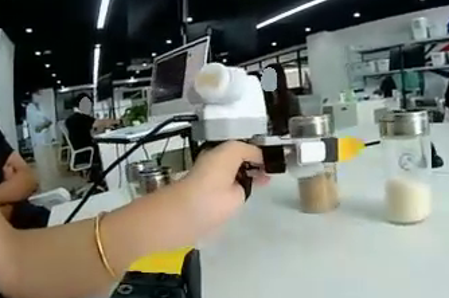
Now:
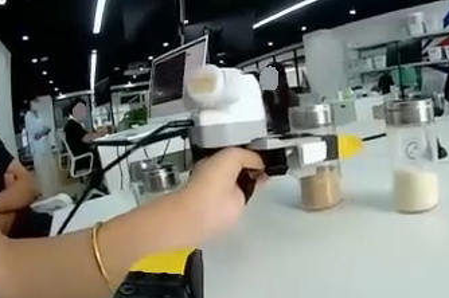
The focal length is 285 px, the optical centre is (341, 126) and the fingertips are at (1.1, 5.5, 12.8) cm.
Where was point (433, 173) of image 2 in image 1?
[427, 185]
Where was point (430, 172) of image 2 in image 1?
[424, 183]
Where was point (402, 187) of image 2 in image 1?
[396, 197]
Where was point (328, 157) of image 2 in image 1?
[327, 159]
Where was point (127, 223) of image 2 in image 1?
[129, 214]
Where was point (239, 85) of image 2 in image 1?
[243, 82]
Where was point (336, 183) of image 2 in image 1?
[333, 189]
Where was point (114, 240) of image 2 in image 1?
[117, 231]
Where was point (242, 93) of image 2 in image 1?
[245, 90]
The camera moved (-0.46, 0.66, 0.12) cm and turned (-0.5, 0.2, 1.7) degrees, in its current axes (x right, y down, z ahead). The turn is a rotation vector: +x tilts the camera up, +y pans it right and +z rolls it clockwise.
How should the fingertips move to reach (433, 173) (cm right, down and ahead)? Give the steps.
In image 1: (427, 185)
Lens distortion: small
Without the rotation = (427, 185) rotated by (0.5, -0.2, -1.7) degrees = (427, 180)
Disparity in y = 180 − 173 = 7 px, too small to triangulate
Estimated depth ≈ 28.9 cm
Right of the camera ≈ 9.8 cm
Down from the camera ≈ 5.0 cm
Offset = (right, down, depth) − fingertips = (9.8, 5.0, 28.9) − (1.1, 5.5, 12.8) = (8.7, -0.5, 16.1) cm
Is that point where the fingertips would close? no
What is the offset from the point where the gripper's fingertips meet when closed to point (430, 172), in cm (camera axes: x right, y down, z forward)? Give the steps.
In image 1: (424, 183)
Lens distortion: small
Without the rotation = (424, 183) rotated by (0.5, -0.2, -1.7) degrees = (424, 178)
Disparity in x = 424 − 430 = -6 px, too small to triangulate
Estimated depth ≈ 28.7 cm
Right of the camera ≈ 9.4 cm
Down from the camera ≈ 4.9 cm
Offset = (right, down, depth) − fingertips = (9.4, 4.9, 28.7) − (1.1, 5.5, 12.8) = (8.3, -0.6, 15.9) cm
Is that point where the fingertips would close? no
